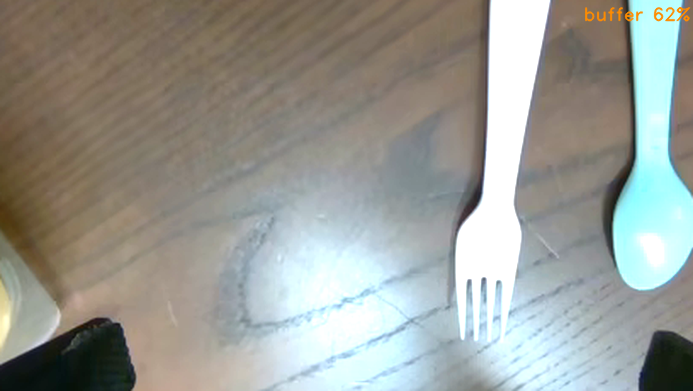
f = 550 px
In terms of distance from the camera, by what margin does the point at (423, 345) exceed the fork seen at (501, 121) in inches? 1.5
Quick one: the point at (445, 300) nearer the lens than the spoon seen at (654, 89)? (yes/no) No
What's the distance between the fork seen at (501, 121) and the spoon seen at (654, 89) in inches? 2.3
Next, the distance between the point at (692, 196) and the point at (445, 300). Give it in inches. 4.2
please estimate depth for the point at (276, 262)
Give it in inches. 9.0
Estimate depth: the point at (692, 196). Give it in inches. 8.4
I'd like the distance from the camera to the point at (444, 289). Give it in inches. 9.0
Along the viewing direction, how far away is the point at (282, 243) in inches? 8.9
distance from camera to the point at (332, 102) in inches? 8.2
